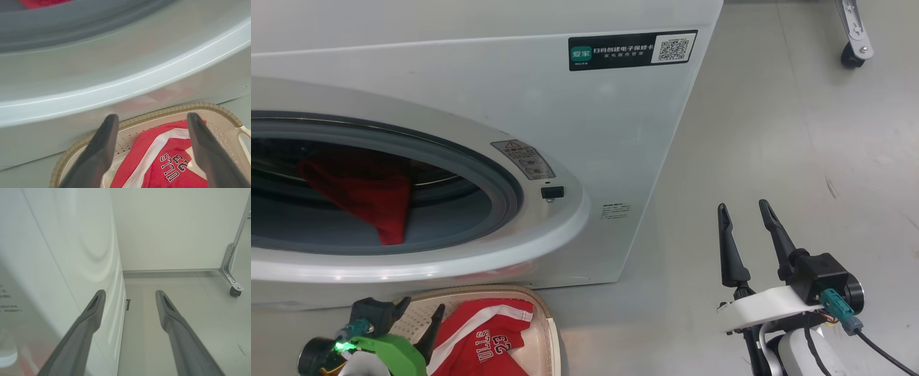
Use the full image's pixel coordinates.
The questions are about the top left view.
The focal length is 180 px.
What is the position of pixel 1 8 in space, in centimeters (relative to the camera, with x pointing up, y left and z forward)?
(4.6, 6.7, 10.3)

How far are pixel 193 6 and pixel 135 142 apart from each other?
224 mm

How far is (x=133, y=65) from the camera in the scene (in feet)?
0.58

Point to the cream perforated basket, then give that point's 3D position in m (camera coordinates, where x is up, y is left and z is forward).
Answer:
[225,114], at (-0.031, -0.153, 0.250)

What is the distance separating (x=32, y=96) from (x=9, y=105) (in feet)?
0.07

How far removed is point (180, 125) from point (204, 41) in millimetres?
158

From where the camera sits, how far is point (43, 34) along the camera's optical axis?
128 mm

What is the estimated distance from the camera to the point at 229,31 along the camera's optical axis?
0.14 m

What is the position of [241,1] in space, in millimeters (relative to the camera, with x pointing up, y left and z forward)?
(77, -95, 132)

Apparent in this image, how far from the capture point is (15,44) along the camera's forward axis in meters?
0.13

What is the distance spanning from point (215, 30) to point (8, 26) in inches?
6.10

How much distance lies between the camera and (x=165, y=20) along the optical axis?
143mm

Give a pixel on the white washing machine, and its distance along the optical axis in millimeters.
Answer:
(135,55), 173 millimeters

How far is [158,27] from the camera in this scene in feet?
0.49

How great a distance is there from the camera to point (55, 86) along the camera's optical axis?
0.592ft

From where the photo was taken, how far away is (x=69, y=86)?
18.1 centimetres
